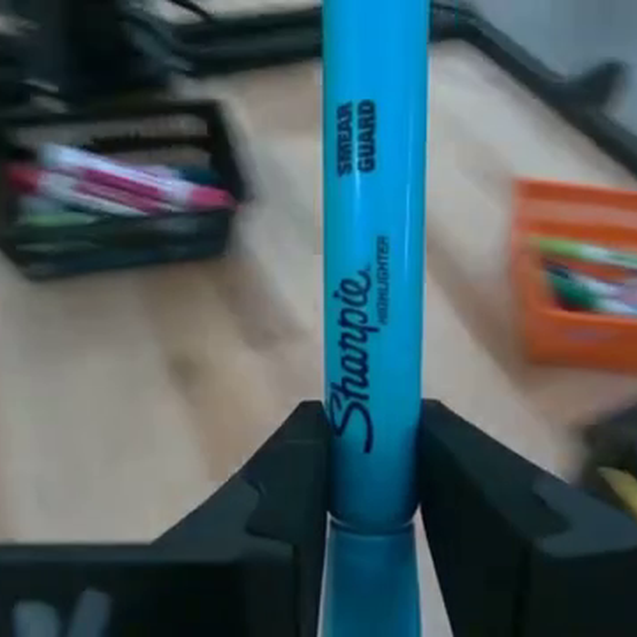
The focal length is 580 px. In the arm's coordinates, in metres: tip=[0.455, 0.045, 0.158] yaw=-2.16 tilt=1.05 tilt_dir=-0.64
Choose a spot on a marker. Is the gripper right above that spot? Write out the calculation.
Marker: pixel (370, 248)
Spot straight below the gripper: (371, 420)
Gap right in the picture ≈ -0.005 m
Gap up in the picture ≈ 0.010 m
Picture right, in the arm's axes = (cos(yaw), sin(yaw)) = (cos(-2.16), sin(-2.16)) = (-0.556, -0.831)
Picture up, in the arm's axes = (-sin(yaw), cos(yaw)) = (0.831, -0.556)
Move = gap right × picture right + gap up × picture up = -0.005 × (-0.556, -0.831) + 0.010 × (0.831, -0.556) = (0.011, -0.001) m
Target = tip + move = (0.455, 0.045) + (0.011, -0.001) = (0.466, 0.044) m
Length of the move = √(0.011² + (-0.001)²) = 0.011 m
Lined up (within 0.02 m)? 0.011 < 0.02, so yes
